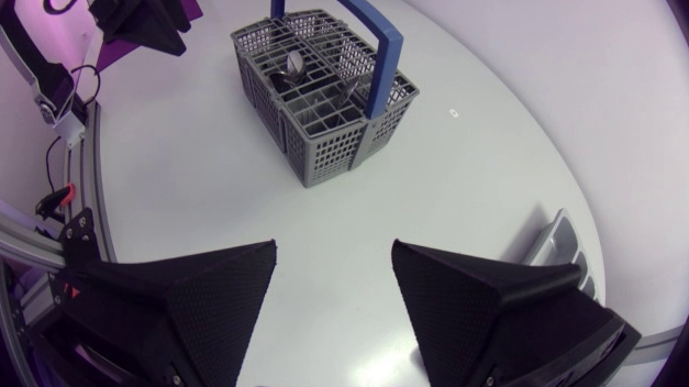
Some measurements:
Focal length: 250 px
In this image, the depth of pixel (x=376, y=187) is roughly 34 cm.
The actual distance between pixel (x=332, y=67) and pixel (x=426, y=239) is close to 25 cm.
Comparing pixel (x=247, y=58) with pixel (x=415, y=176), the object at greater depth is pixel (x=415, y=176).
